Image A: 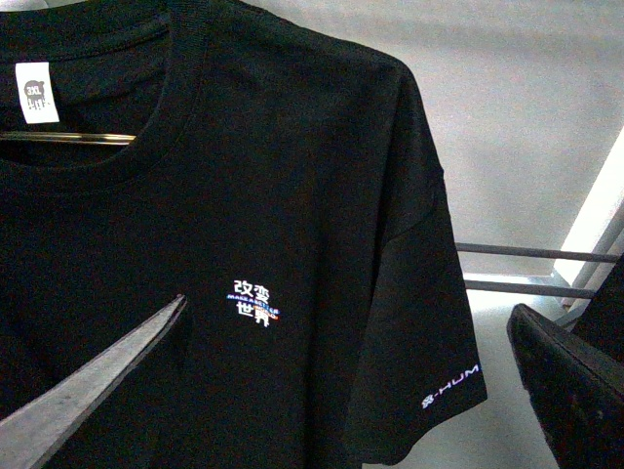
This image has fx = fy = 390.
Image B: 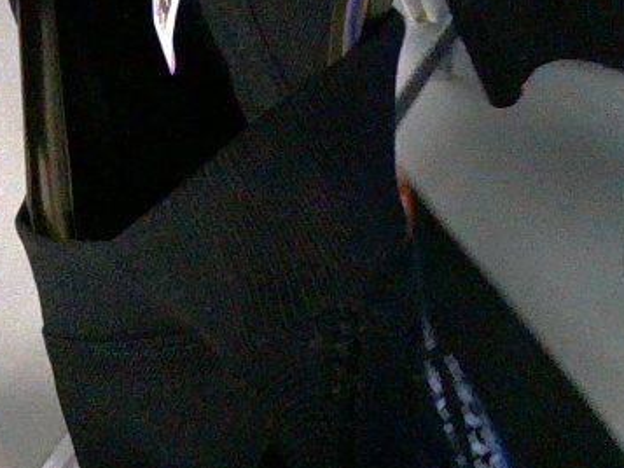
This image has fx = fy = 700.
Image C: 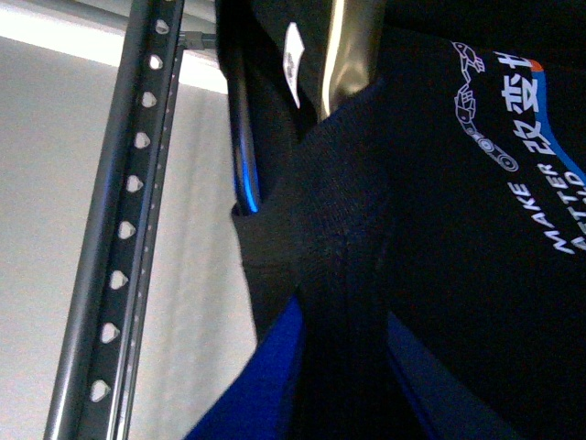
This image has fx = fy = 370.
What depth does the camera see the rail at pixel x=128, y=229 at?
40.7 cm
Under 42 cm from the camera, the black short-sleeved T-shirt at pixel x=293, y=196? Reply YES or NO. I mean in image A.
YES
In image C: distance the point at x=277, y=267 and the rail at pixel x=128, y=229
34.8 cm
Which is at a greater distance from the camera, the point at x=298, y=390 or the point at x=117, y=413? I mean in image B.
The point at x=117, y=413
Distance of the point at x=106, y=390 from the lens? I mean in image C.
37.3 cm
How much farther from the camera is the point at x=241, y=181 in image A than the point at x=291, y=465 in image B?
19.4 cm
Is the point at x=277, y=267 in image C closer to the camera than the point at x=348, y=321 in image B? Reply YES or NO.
NO
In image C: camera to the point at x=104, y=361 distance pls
37.5 cm
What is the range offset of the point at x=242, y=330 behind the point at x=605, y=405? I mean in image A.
25.1 cm
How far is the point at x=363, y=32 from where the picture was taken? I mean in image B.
7.4 cm
